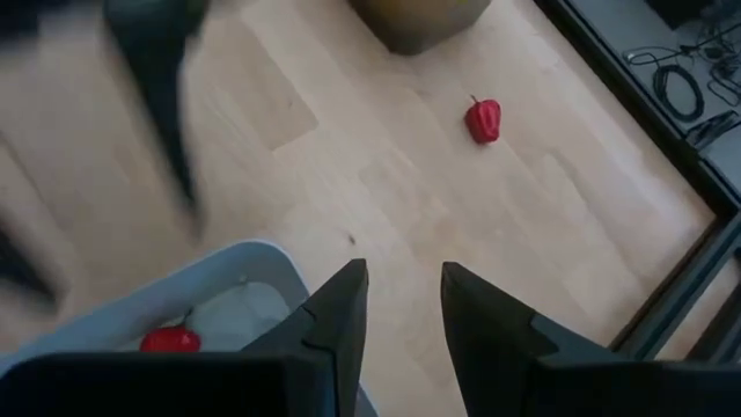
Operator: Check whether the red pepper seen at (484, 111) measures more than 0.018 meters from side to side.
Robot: yes
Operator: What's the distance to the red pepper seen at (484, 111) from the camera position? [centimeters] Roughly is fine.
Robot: 33
